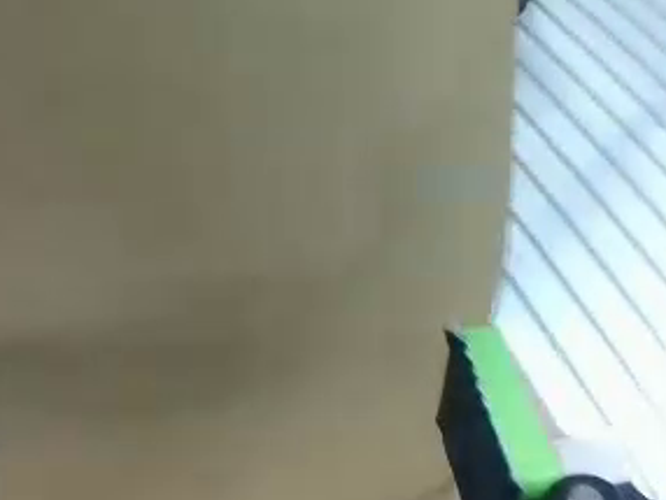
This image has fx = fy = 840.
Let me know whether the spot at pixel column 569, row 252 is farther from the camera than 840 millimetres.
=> No
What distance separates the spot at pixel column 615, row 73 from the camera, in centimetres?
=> 64.5 centimetres
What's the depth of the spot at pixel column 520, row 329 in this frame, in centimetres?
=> 50.4 centimetres
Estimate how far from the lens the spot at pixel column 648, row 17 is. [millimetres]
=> 686 millimetres
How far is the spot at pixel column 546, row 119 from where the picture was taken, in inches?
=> 24.4 inches
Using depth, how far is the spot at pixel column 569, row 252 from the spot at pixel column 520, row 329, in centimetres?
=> 6.8 centimetres
